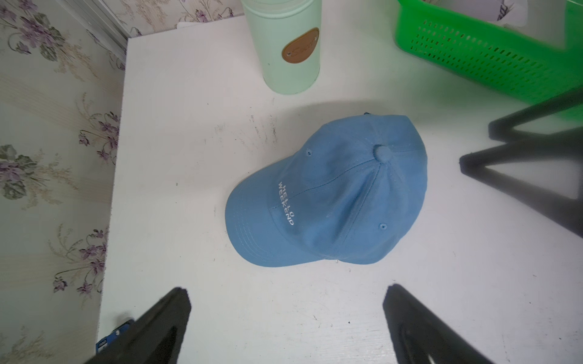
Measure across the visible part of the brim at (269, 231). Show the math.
True size ≈ 13.3 cm
Edge pixels: (251, 175), (281, 266)
Size in pixels = √((281 − 251)² + (266 − 175)²) = 96 px
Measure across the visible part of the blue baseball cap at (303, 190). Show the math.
True size ≈ 25.1 cm
Edge pixels: (231, 193), (426, 187)
Size in pixels = √((426 − 231)² + (193 − 187)²) = 195 px
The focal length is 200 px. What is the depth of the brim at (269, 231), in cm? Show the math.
Distance = focal length × true size ÷ size in pixels = 200 × 13.3 ÷ 96 = 27.7 cm
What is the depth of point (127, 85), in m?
0.410
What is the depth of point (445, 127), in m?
0.317
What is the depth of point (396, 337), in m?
0.086
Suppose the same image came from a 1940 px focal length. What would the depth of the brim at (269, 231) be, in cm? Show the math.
Distance = focal length × true size ÷ size in pixels = 1940 × 13.3 ÷ 96 = 268.8 cm
